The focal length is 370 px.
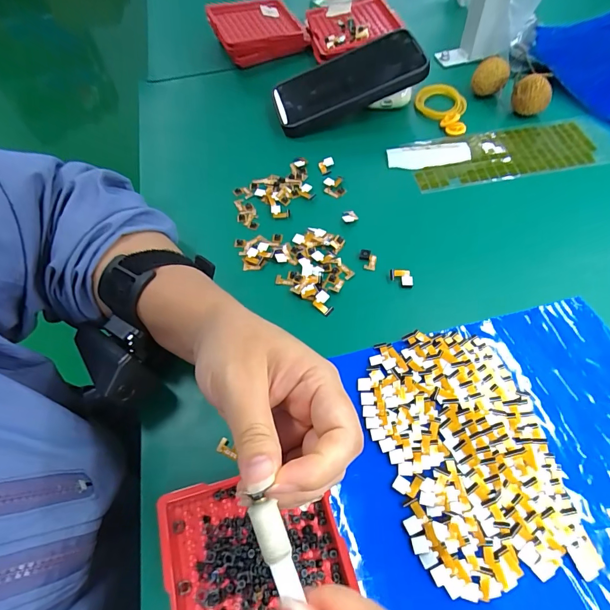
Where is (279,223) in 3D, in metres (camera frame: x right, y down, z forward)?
(-0.022, -0.072, 0.347)

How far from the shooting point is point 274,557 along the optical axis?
12.6cm

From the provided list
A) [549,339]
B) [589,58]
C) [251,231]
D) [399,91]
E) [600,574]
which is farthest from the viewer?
[589,58]

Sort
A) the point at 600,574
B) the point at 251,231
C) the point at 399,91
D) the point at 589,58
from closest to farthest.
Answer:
the point at 600,574, the point at 251,231, the point at 399,91, the point at 589,58

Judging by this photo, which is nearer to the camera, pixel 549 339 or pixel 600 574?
pixel 600 574

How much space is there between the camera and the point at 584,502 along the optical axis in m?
0.208

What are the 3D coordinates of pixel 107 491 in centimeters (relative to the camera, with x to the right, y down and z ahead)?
(-12.3, 11.7, 22.7)

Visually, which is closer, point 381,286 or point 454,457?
point 454,457

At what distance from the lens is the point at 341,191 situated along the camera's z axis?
36.9 centimetres

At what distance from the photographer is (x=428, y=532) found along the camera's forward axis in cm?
20.3

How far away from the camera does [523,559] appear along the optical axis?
19.3 cm

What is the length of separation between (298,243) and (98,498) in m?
0.235

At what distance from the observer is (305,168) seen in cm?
39.1

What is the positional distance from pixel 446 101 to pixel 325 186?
20.1 centimetres

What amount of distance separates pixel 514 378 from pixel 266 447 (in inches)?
7.66

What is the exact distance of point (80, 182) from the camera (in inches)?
10.45

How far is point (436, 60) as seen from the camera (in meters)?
0.488

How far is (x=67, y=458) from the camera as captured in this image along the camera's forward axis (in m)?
0.219

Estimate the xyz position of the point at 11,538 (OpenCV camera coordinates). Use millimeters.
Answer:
(-143, 115, 176)

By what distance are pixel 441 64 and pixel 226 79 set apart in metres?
0.265

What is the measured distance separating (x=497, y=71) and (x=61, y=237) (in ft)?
1.467

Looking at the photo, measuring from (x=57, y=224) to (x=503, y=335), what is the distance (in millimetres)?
326

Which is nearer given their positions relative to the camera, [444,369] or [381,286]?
[444,369]
